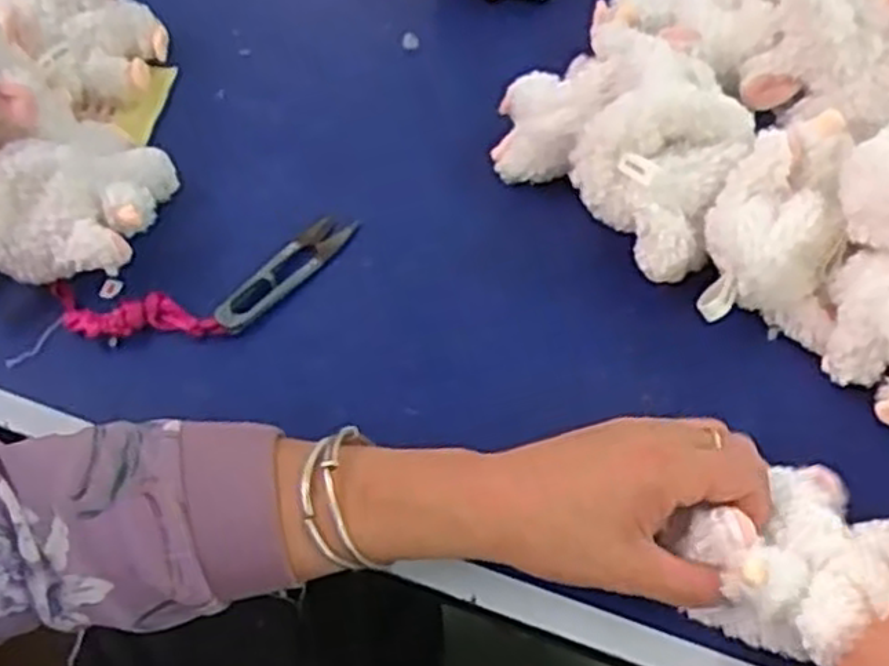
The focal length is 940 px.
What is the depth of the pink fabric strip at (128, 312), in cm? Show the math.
Opposite edges: (60, 308), (222, 326)
Physical span ≈ 9.1 cm
Span in the image = √((222 − 60)² + (326 − 308)²) = 163 px
Distance = focal length × physical span / span in the image = 940 × 9.1 / 163 = 52.5 cm
